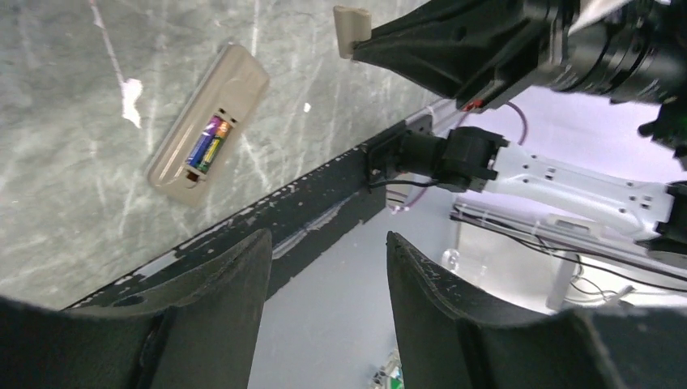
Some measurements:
The z-distance from the camera to point (25, 173) is 20.5 centimeters.
The z-distance from the camera to point (434, 27) is 20.7 centimeters.
The z-distance from the camera to point (72, 305) is 24.2 centimeters.
The z-distance from the camera to point (121, 250) is 25.9 centimeters.
